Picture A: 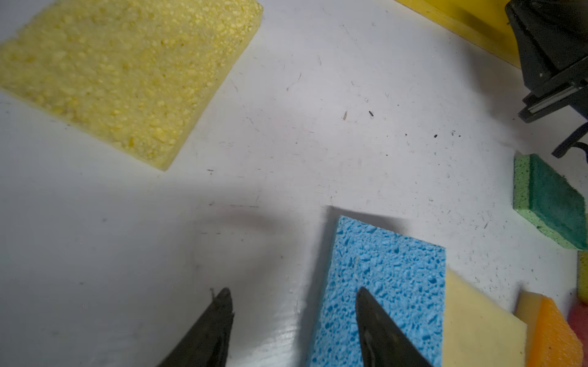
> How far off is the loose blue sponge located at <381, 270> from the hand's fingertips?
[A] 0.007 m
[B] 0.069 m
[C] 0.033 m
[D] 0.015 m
B
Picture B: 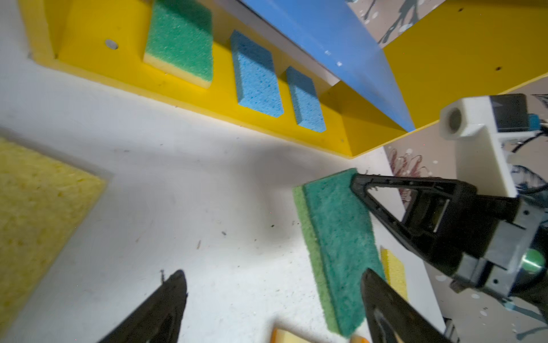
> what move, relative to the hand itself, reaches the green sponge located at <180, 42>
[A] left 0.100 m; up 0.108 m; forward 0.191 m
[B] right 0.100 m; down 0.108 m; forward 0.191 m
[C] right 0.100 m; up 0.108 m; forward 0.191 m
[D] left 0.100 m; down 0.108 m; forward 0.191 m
A
